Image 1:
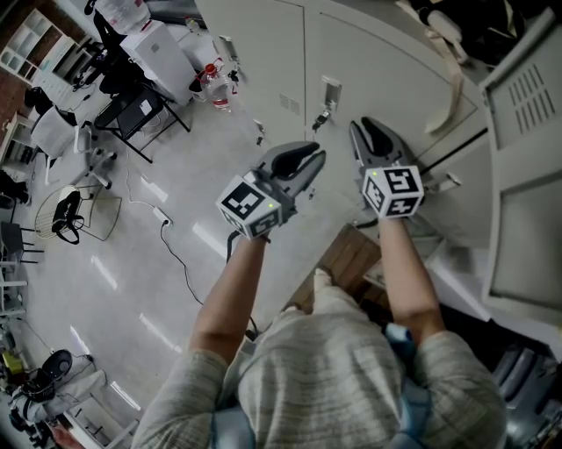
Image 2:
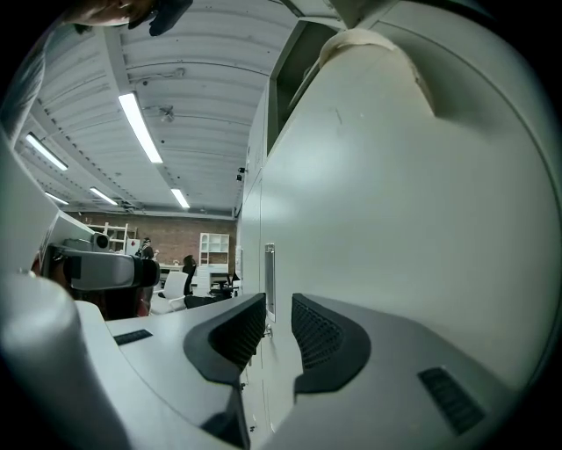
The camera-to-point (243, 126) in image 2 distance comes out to 4.9 feet.
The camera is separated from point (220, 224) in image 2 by 13.0 feet.
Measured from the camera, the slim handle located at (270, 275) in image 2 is 0.7 feet away.
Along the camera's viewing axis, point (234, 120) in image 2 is 4.6 feet out.
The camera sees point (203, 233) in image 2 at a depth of 12.4 feet.
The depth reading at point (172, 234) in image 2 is 11.4 feet.
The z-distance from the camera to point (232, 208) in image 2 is 13.1 feet.
